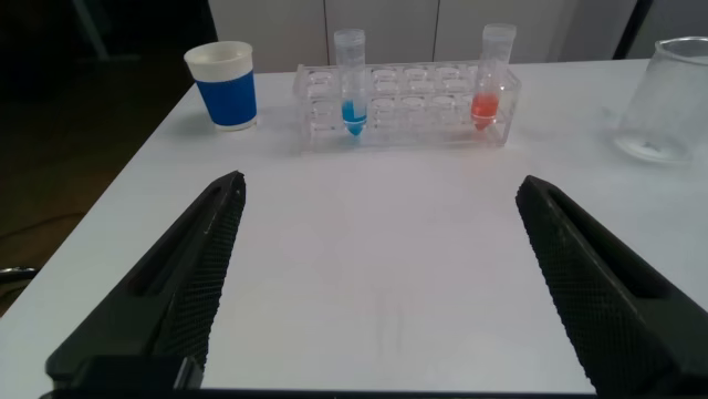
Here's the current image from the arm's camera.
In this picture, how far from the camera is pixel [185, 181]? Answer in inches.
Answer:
Its depth is about 15.4 in.
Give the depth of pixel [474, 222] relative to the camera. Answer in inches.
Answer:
Maybe 12.8 in.
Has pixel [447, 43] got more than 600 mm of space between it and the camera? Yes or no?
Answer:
yes
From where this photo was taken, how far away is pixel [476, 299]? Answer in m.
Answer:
Roughly 0.265 m.
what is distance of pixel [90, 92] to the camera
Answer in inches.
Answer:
Approximately 95.2 in.
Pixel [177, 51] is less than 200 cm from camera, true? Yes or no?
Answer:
no
